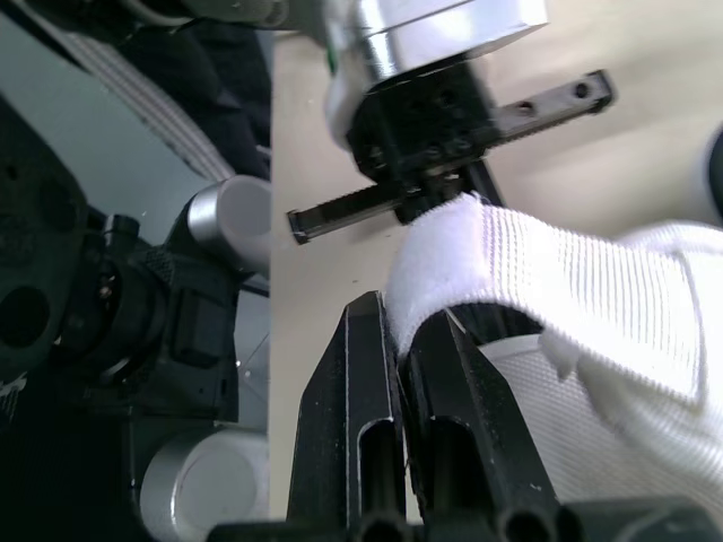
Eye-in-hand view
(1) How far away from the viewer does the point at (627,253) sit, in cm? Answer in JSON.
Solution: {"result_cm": 7.3}
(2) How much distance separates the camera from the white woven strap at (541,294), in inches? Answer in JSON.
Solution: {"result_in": 2.7}
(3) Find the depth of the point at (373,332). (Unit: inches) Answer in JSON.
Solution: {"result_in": 2.9}
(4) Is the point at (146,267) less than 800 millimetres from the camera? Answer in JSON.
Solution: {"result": true}
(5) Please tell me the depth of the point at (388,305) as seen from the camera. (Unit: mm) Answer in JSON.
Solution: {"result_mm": 81}
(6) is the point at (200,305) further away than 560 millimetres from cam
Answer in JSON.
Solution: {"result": false}
